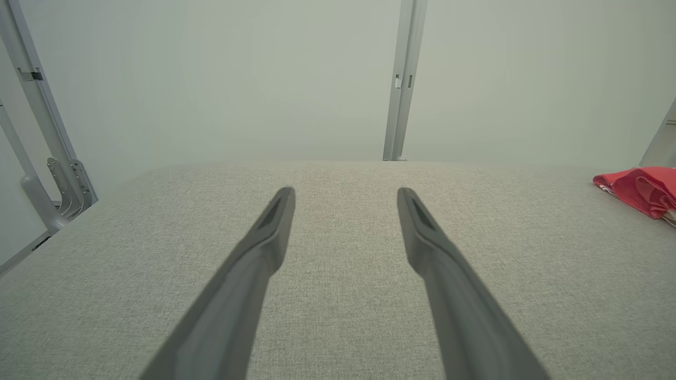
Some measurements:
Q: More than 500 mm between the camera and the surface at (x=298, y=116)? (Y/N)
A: Y
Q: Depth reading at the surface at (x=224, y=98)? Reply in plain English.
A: The range from the camera to the surface at (x=224, y=98) is 749 mm.
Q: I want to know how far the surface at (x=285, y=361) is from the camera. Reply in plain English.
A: The z-distance from the camera to the surface at (x=285, y=361) is 193 mm.
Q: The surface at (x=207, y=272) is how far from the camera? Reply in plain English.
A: The surface at (x=207, y=272) lies at roughly 256 mm from the camera.
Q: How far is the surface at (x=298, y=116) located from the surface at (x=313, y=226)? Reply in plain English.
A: The surface at (x=298, y=116) and the surface at (x=313, y=226) are 541 mm apart.
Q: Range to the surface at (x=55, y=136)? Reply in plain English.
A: The surface at (x=55, y=136) lies at roughly 738 mm from the camera.
